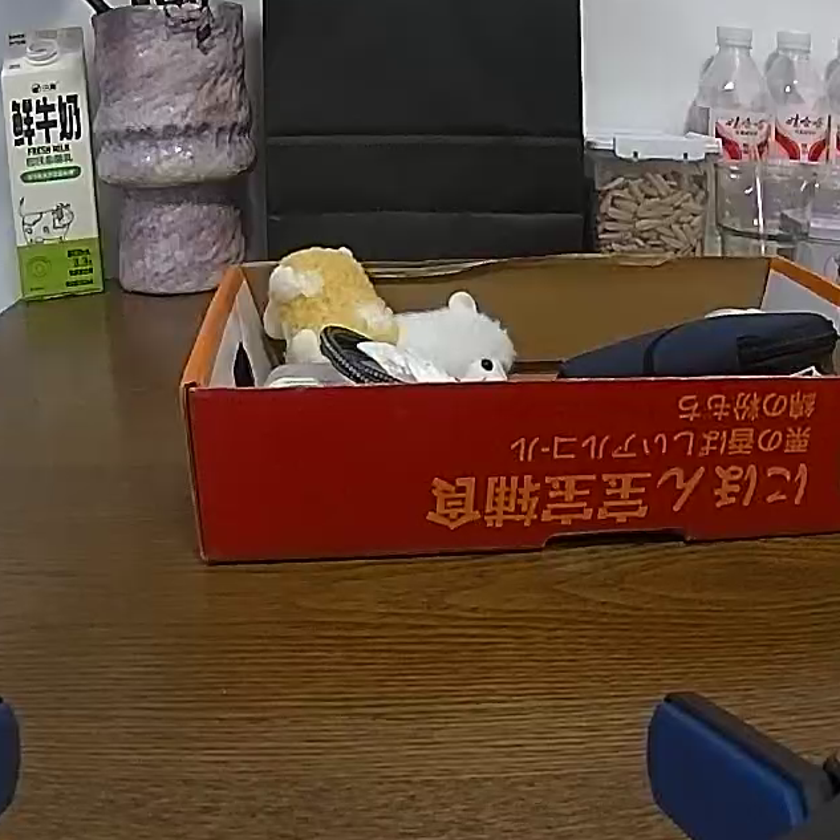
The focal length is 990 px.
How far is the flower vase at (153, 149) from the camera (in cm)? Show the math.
Real size: about 13.0 cm
Edges: (95, 154), (253, 143)
Size in pixels = sqrt((253 - 95)^2 + (154 - 143)^2) = 158 px
Depth = focal length * real size / size in pixels = 990 * 13.0 / 158 = 81.5 cm
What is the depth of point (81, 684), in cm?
31.2
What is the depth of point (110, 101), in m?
0.754
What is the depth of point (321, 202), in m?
0.777
